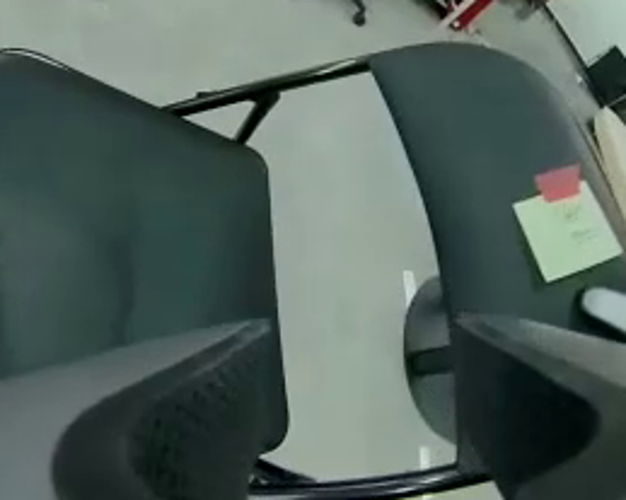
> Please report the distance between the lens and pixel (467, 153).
329 mm
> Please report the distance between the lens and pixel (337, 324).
1016 mm
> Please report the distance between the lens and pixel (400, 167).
1365 mm
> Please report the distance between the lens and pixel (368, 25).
1596 mm
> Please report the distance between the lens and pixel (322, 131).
1198 mm
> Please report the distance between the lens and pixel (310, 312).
985 mm
